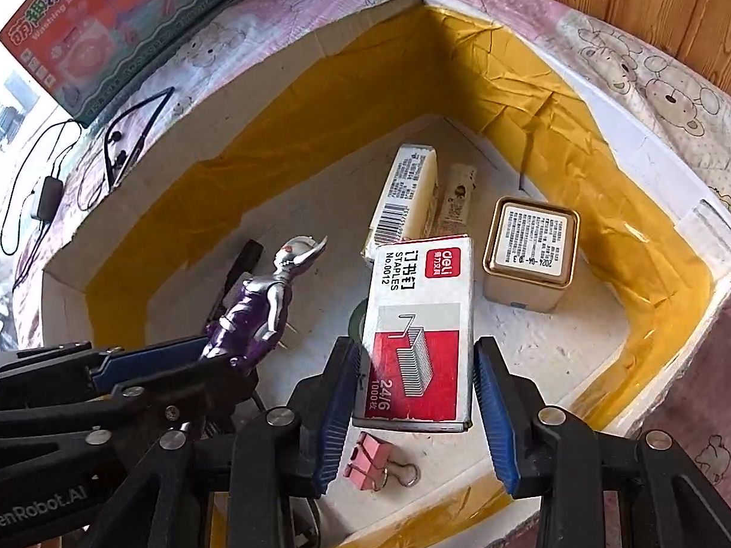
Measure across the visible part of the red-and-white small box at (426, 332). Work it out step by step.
Actual size ~ 3.7 cm
Edges: (363, 331), (472, 334)
Apparent size = sqrt((472 - 363)**2 + (334 - 331)**2) = 109 px
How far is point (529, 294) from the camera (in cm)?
19.1
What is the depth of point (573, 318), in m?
0.209
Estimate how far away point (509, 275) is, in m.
0.179
